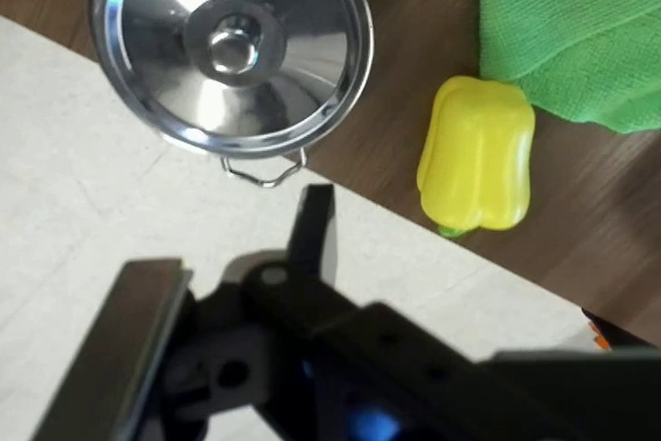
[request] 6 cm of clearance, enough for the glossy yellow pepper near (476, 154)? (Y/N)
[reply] Y
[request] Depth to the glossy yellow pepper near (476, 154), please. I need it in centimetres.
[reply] Close to 25.2 cm.
